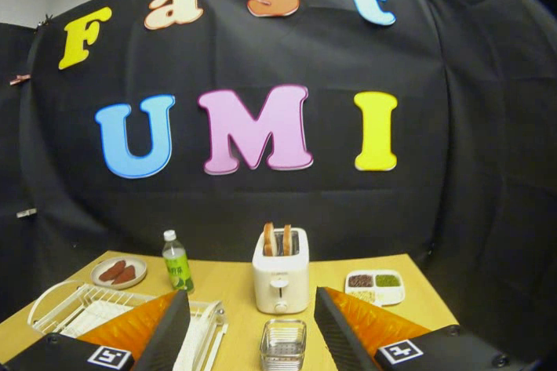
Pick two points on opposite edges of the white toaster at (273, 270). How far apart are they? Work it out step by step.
Real size ≈ 11.4 cm
Edge pixels: (253, 271), (308, 270)
Size in pixels = √((308 − 253)² + (271 − 270)²) = 55 px
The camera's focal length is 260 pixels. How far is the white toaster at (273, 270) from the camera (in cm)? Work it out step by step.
Depth = focal length × real size / size in pixels = 260 × 11.4 / 55 = 53.9 cm
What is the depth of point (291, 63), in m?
0.74
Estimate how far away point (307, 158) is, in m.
0.80
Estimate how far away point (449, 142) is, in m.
0.76
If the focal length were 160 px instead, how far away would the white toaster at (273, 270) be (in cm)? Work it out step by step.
Depth = focal length × real size / size in pixels = 160 × 11.4 / 55 = 33.2 cm
